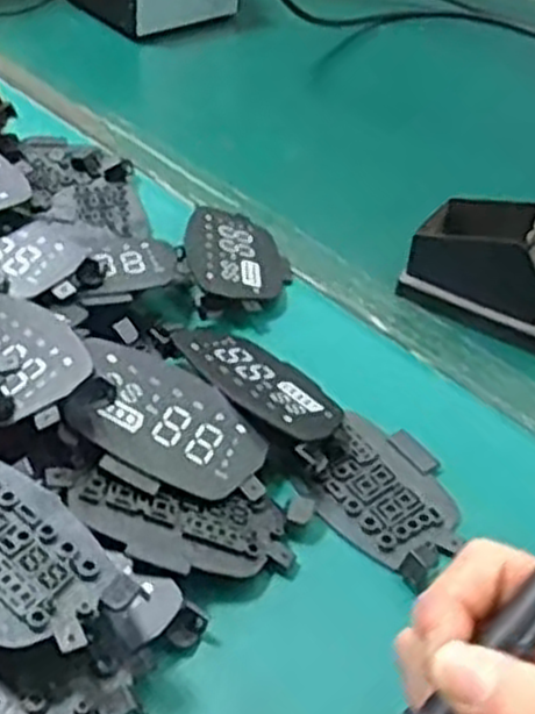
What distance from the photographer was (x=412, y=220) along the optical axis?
67.2 cm

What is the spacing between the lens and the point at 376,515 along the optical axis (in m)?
0.448

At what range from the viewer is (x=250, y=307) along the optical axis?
55.0 cm

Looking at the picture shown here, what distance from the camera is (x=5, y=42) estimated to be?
0.883m

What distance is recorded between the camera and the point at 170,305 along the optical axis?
56.7cm

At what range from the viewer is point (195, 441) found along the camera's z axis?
444 mm

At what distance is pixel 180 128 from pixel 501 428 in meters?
0.388

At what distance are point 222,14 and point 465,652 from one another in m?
0.787

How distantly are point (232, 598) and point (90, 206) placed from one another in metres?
0.317

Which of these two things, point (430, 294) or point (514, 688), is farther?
point (430, 294)

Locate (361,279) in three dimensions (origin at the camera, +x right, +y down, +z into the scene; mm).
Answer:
(60, -50, 603)

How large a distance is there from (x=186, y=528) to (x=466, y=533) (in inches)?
5.24

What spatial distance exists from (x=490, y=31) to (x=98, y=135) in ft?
1.455

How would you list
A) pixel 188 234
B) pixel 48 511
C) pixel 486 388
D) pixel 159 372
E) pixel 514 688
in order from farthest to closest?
pixel 188 234
pixel 486 388
pixel 159 372
pixel 48 511
pixel 514 688

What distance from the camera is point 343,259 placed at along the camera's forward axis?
2.041ft

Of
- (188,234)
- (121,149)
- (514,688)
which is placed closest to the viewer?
(514,688)

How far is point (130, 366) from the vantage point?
0.456 metres

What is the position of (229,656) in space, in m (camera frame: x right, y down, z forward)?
(-0.016, 0.123, 0.392)

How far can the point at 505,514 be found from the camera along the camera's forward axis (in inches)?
17.91

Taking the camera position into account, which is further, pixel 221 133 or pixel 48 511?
pixel 221 133

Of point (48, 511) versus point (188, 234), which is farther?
point (188, 234)

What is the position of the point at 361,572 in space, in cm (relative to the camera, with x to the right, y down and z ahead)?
(4.2, 9.7, 42.8)

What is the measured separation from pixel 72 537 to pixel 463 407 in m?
0.234
